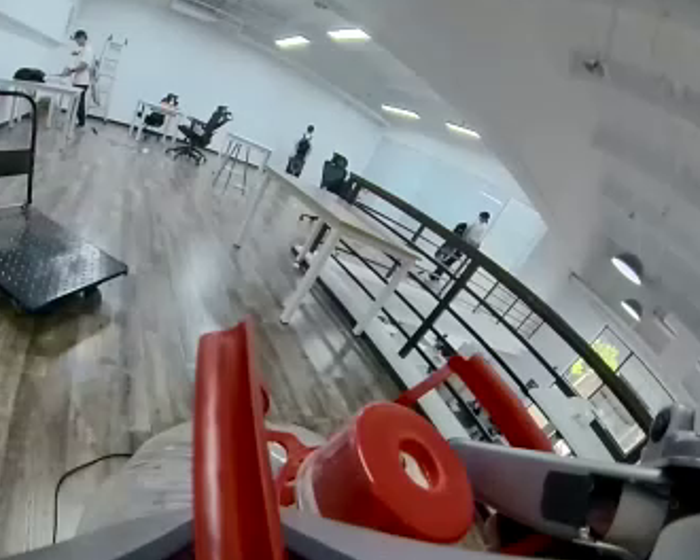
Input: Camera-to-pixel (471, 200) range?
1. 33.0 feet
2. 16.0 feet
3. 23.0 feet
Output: 3
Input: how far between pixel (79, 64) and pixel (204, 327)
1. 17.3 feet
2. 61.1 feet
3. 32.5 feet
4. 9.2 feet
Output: 1
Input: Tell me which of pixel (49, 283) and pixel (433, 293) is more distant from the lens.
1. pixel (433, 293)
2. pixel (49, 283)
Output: 1
